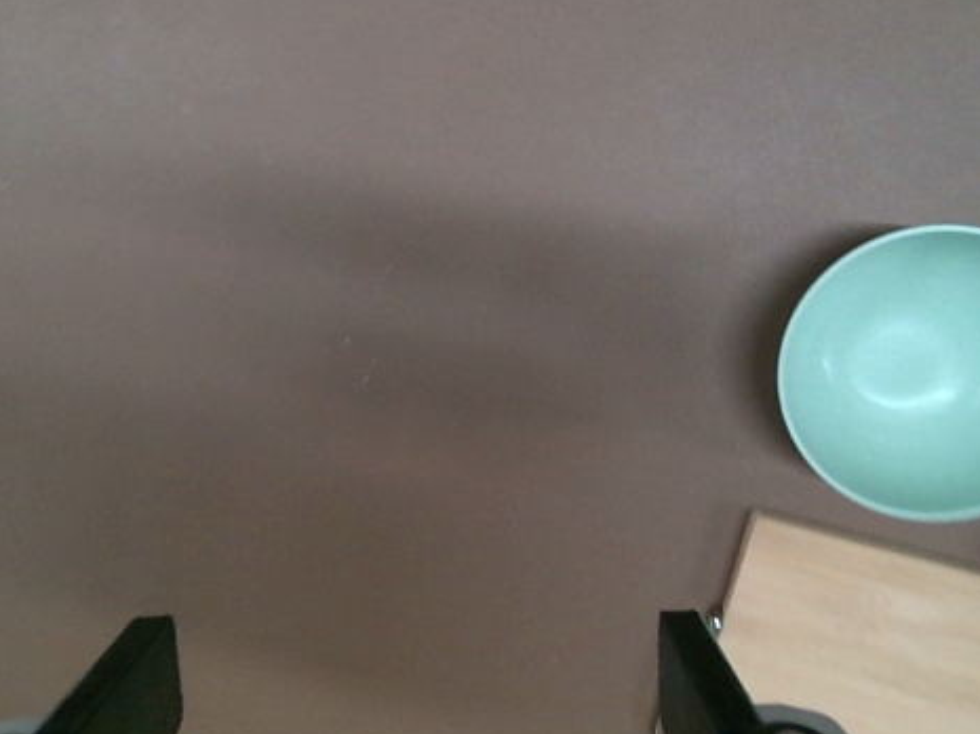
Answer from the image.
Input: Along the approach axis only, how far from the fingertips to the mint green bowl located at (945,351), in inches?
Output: About 9.1 in
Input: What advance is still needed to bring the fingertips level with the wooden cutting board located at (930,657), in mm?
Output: About 236 mm
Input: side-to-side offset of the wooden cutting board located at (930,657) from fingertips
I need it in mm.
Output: 248 mm right
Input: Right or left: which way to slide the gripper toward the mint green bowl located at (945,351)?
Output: Right
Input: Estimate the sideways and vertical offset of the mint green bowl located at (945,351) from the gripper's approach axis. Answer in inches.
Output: 9.5 in right; 0.9 in up
